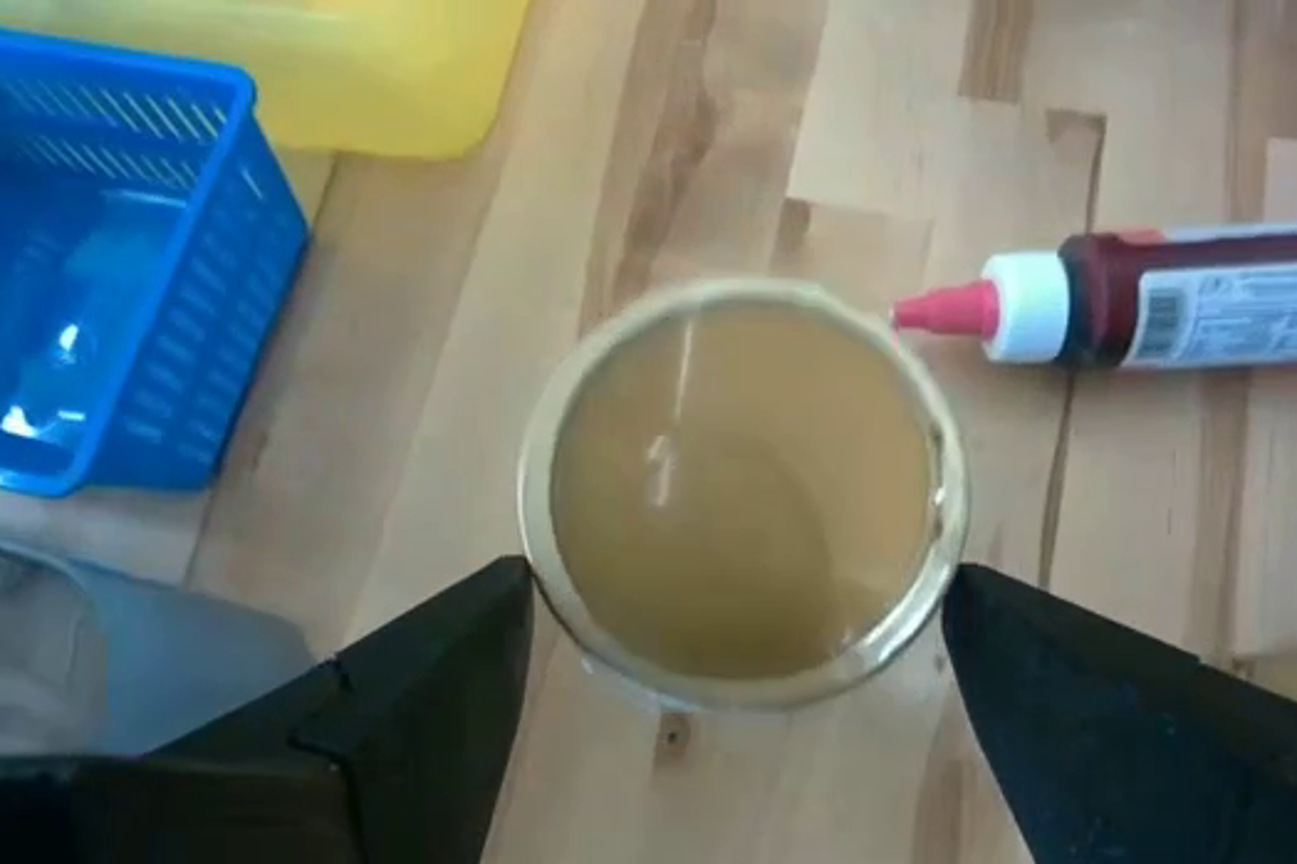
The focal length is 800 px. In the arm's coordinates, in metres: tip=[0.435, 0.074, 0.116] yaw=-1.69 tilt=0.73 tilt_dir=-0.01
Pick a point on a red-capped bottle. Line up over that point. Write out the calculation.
Red-capped bottle: pixel (1209, 293)
Going straight down, the gripper lands at: (742, 594)
Error right in the image ≈ 0.108 m
Error up in the image ≈ 0.078 m
Image right, in the arm's axes = (cos(yaw), sin(yaw)) = (cos(-1.69), sin(-1.69)) = (-0.119, -0.993)
Image up, in the arm's axes = (-sin(yaw), cos(yaw)) = (0.993, -0.119)
Move = error right · image right + error up · image up = 0.108 · (-0.119, -0.993) + 0.078 · (0.993, -0.119) = (0.065, -0.117) m
Goal = tip + move = (0.435, 0.074) + (0.065, -0.117) = (0.500, -0.043) m
Length of the move = √(0.065² + (-0.117)²) = 0.134 m
Lined up before moving (within 0.02 m)? 0.134 ≥ 0.02, so no
